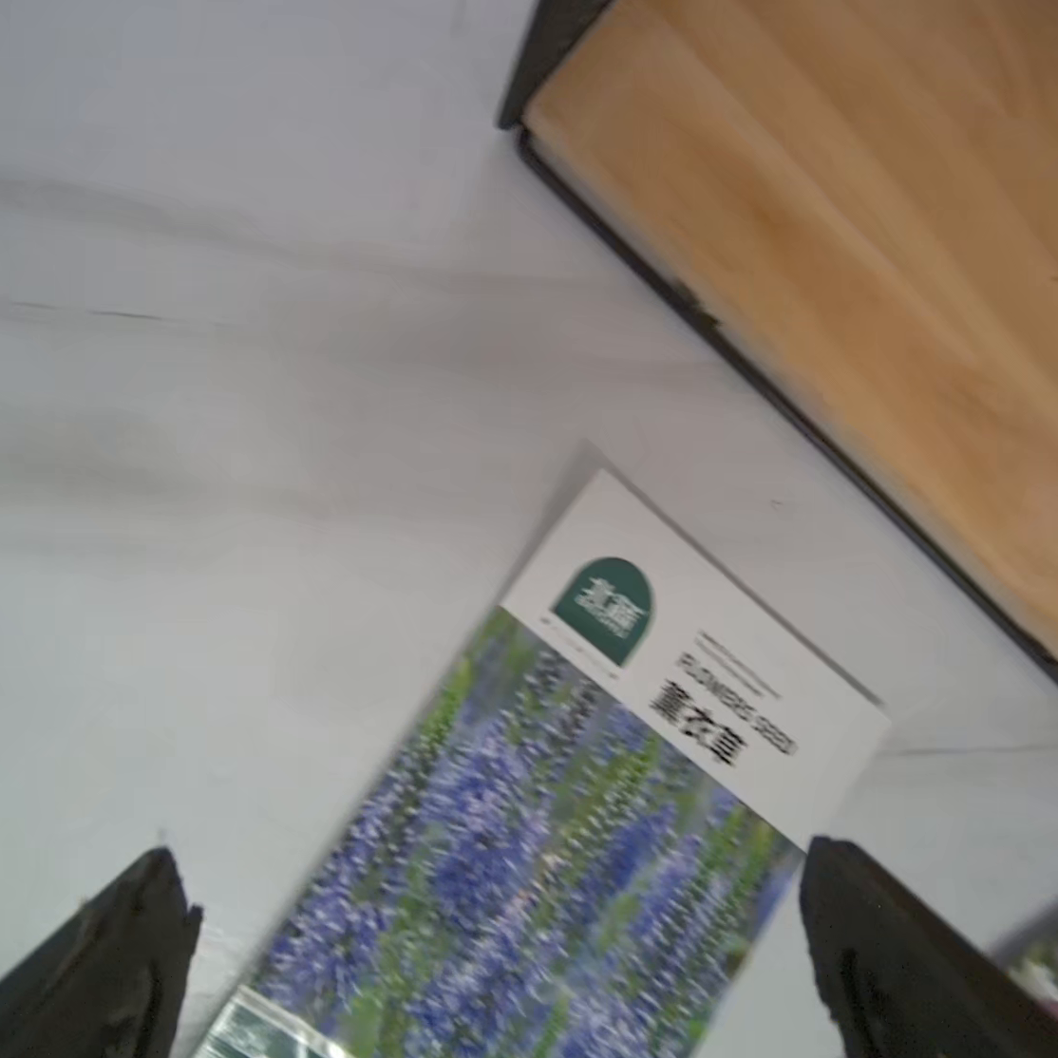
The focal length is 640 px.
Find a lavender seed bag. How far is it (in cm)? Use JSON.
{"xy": [533, 845], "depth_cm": 16.8}
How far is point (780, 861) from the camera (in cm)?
18.2
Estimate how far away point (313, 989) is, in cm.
15.7
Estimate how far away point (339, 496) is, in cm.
16.1
